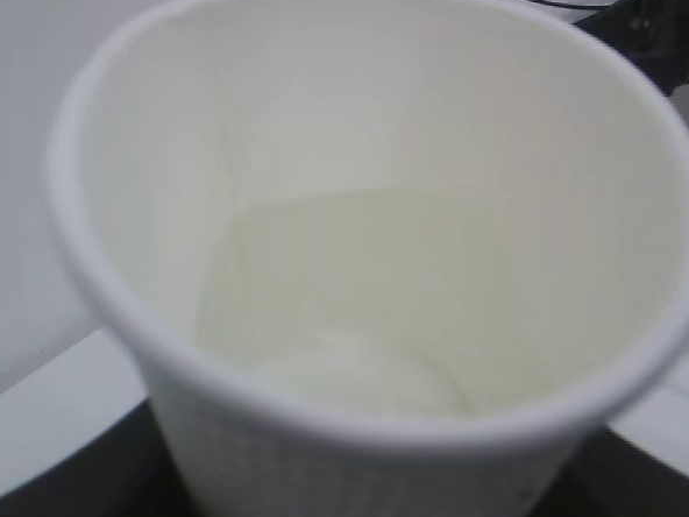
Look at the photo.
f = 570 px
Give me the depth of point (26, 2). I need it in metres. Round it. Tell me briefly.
In camera coordinates, point (26, 2) has a depth of 0.35 metres.
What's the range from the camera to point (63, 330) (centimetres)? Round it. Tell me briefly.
From the viewpoint of this photo, point (63, 330) is 45 centimetres away.
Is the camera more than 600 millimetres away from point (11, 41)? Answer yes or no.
no
